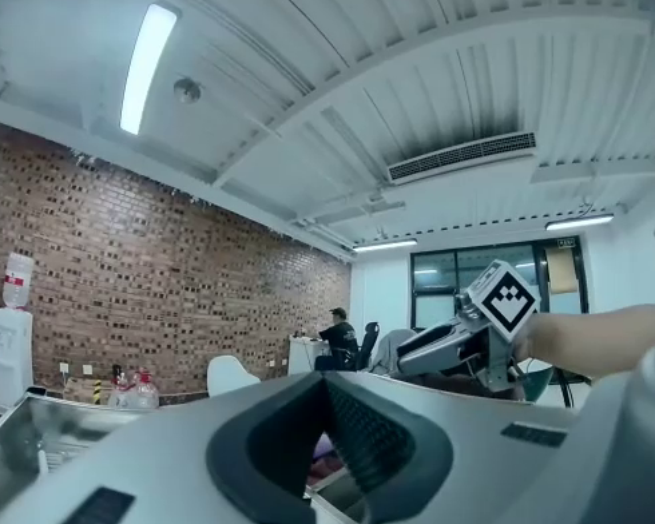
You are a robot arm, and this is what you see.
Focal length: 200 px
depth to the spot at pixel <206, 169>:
3.0 metres
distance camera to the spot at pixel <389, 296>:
5.5 metres
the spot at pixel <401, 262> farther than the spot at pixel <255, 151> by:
3.1 metres
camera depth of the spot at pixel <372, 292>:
5.8 metres
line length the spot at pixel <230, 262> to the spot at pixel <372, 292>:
4.0 metres
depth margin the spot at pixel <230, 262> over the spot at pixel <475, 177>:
1.2 metres
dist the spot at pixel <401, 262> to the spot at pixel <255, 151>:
4.6 metres
